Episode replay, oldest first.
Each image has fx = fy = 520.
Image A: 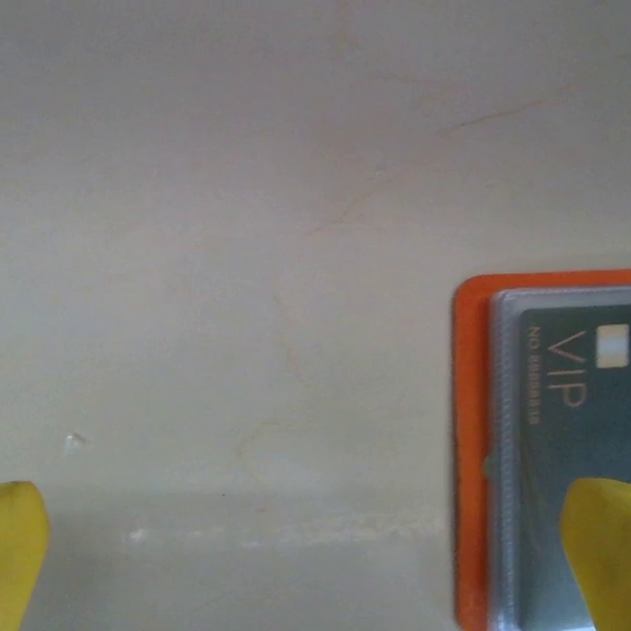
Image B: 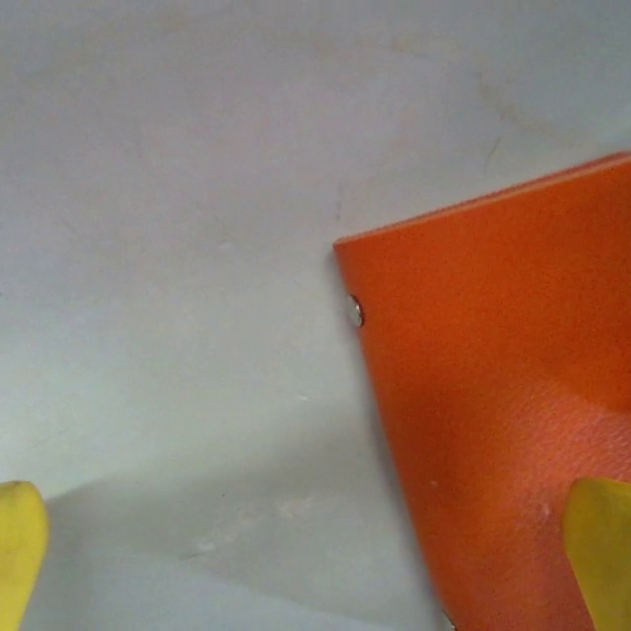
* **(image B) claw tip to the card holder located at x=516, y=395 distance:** 5 cm
